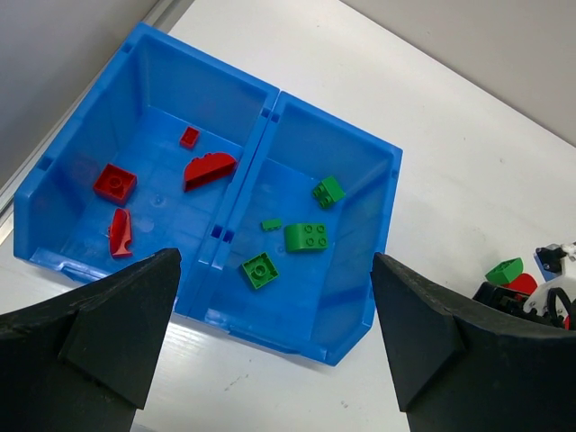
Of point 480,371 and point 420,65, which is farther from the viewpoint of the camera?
point 420,65

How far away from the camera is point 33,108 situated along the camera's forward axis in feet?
1.241

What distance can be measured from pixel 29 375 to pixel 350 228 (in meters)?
0.377

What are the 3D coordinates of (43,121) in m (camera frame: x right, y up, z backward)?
(-0.279, 0.112, -0.400)

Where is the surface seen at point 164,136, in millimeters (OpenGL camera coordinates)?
(-149, 100, -424)

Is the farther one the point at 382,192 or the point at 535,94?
the point at 535,94

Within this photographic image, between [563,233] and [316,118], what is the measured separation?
1.738 feet

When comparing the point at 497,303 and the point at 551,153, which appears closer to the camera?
the point at 497,303

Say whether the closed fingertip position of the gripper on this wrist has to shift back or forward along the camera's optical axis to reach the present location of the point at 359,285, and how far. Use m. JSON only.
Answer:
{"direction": "forward", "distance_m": 0.193}

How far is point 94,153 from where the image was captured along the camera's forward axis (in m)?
0.336

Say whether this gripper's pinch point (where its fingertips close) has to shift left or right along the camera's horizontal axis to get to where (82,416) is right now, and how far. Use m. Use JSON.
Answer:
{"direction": "left", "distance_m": 0.042}

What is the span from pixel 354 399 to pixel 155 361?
1.106 ft

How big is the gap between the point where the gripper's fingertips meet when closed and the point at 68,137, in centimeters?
22.9

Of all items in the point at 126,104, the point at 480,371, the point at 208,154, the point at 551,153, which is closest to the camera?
the point at 480,371

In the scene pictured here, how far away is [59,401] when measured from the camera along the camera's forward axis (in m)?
0.074

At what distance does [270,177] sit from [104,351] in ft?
1.225

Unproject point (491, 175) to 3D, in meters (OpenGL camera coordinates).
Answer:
(0.349, 0.076, -0.600)

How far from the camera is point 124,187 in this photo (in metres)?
0.376

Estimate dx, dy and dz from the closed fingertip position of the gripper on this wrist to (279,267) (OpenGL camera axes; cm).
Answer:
(-0.4, -4.0, -26.8)

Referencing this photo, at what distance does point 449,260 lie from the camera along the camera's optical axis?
1.671 feet

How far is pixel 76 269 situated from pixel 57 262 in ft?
0.056

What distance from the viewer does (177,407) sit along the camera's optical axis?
1.119 ft

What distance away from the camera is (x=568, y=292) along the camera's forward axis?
332 millimetres

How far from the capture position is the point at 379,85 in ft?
1.909

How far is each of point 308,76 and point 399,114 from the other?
162 millimetres

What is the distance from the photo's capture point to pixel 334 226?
460mm

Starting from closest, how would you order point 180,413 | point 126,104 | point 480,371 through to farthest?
1. point 480,371
2. point 180,413
3. point 126,104
